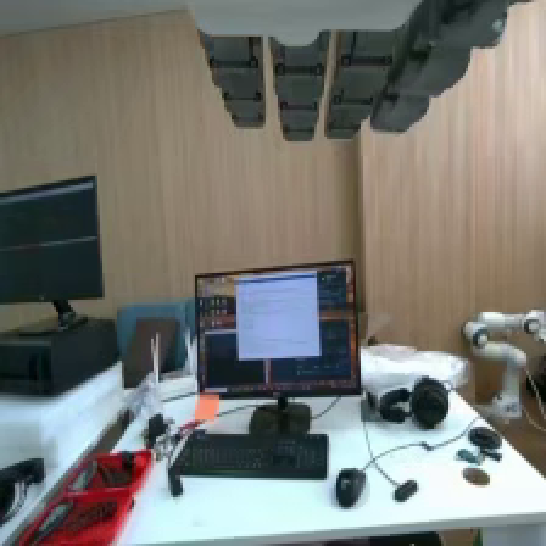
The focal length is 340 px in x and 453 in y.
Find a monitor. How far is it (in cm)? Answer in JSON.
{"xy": [283, 335], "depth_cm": 108.3}
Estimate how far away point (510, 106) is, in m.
2.391
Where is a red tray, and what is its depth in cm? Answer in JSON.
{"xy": [115, 500], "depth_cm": 82.6}
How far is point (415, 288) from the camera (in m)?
2.465
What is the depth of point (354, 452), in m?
0.944
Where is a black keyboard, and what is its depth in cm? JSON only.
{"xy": [227, 457], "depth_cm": 94.9}
